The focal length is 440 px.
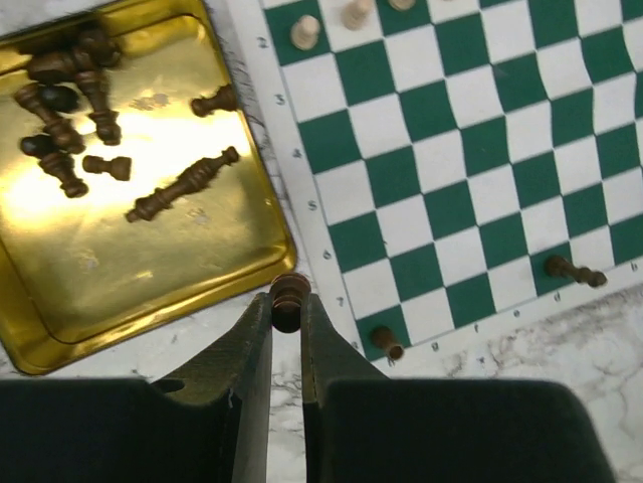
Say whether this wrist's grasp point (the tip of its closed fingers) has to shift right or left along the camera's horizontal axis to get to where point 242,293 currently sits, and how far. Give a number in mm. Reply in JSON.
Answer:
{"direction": "left", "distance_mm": 42}

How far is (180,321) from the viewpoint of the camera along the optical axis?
30.0 cm

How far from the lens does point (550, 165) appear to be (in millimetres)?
338

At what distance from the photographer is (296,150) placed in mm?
297

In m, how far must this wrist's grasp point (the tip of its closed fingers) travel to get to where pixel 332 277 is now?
0.169

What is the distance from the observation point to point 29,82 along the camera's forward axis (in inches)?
10.13

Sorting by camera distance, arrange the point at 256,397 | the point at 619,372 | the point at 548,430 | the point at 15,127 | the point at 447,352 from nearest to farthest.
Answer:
the point at 548,430, the point at 256,397, the point at 15,127, the point at 447,352, the point at 619,372

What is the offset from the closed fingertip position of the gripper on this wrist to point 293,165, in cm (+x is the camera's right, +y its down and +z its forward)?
(-0.8, -7.2, 15.0)

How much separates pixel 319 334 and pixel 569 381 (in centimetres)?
36.1

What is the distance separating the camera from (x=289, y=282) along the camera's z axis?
15.5 cm

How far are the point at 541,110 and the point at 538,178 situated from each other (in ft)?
0.166

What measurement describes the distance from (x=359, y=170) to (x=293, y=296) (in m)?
0.183

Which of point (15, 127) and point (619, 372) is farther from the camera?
point (619, 372)

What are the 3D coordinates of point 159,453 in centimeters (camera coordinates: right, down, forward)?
(-1.5, 1.9, 3.9)

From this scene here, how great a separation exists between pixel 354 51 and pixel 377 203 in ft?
0.342

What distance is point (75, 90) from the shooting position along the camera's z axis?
263mm

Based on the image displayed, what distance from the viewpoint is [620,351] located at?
1.252ft

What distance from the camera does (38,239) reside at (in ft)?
0.889

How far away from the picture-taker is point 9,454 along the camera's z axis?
3.0cm

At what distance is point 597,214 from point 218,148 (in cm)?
30.0

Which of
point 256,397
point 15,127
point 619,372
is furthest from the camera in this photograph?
point 619,372

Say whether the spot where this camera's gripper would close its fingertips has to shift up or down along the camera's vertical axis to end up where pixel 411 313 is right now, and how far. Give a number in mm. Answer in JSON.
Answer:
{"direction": "down", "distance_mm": 34}

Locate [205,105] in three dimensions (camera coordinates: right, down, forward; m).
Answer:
(-0.072, -0.084, 0.267)

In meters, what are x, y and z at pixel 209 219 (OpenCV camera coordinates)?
(-0.075, -0.014, 0.290)

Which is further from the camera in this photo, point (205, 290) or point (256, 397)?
point (205, 290)

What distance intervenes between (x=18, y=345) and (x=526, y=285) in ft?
1.159

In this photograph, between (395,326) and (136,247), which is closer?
(136,247)
